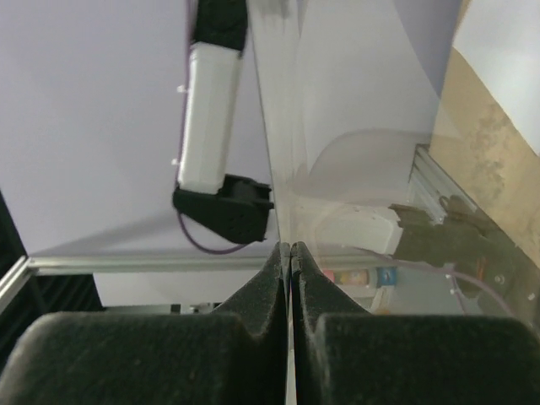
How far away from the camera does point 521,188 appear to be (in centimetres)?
46.3

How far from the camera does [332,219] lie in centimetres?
52.7

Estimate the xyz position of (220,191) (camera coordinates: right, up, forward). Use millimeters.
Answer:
(-64, 15, 488)

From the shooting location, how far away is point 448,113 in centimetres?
65.9

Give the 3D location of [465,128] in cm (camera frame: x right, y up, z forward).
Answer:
(33.2, 12.6, 60.2)

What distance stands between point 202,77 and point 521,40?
0.409m

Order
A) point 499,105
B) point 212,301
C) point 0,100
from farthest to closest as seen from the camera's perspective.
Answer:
point 212,301 → point 0,100 → point 499,105

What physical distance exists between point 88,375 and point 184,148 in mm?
444

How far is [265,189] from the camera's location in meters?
0.529

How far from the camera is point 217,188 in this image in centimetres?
48.3

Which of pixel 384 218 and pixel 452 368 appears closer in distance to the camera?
pixel 452 368

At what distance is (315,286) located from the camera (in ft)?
0.302

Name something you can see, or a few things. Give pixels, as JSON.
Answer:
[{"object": "clear pane", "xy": [353, 126]}]

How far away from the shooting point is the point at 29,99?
731 millimetres

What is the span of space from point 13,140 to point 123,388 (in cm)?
90.6

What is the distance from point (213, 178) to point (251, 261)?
1.654ft

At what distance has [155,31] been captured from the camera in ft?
2.201

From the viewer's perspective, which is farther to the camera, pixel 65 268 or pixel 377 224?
pixel 65 268
